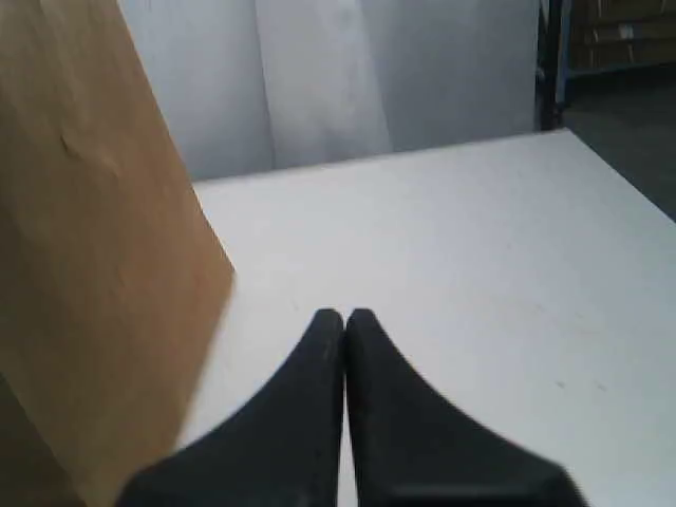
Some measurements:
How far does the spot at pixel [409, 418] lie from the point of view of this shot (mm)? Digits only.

71

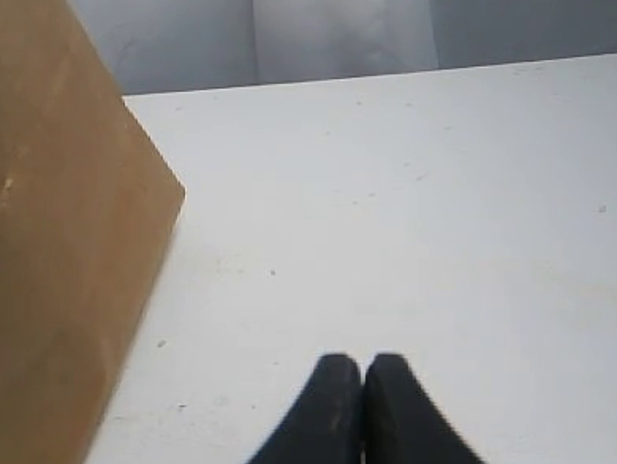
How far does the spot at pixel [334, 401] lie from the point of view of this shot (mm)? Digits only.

97

